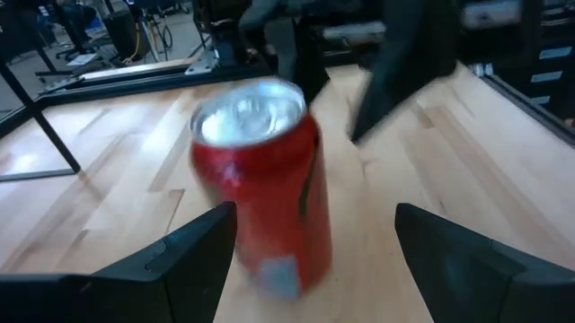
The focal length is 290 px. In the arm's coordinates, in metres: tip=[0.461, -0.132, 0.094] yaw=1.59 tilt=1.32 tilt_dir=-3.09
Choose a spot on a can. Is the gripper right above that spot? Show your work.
Can: pixel (260, 183)
Where the gripper would land: below the picture
Gap right in the picture: about -0.022 m
Gap up in the picture: about 0.015 m
Picture right, in the arm's axes = (cos(yaw), sin(yaw)) = (cos(1.59), sin(1.59)) = (-0.019, 1.000)
Picture up, in the arm's axes = (-sin(yaw), cos(yaw)) = (-1.000, -0.019)
Move = gap right * picture right + gap up * picture up = -0.022 * (-0.019, 1.000) + 0.015 * (-1.000, -0.019) = (-0.015, -0.022) m
Target = tip + move = (0.461, -0.132) + (-0.015, -0.022) = (0.446, -0.154) m
Length of the move = sqrt((-0.015)^2 + (-0.022)^2) = 0.027 m
Lined up (within 0.02 m)? 0.027 >= 0.02, so no
